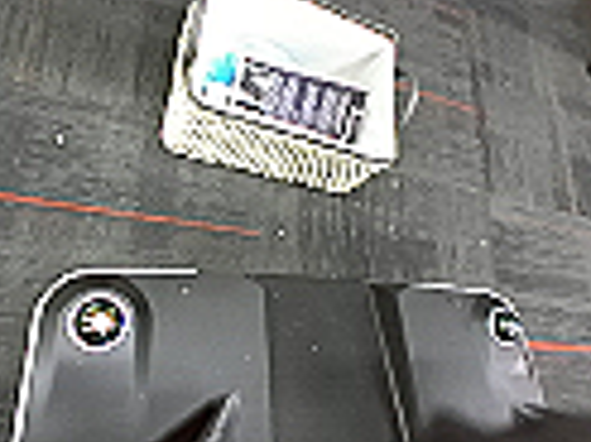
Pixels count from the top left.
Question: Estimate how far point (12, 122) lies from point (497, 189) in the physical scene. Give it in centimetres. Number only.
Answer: 109.8

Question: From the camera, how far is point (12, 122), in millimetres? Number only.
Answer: 680

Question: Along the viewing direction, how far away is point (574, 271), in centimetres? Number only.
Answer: 119.9

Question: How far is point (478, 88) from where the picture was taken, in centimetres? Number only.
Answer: 124.3

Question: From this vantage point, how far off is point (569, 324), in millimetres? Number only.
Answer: 1129

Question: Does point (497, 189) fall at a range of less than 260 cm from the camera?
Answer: Yes

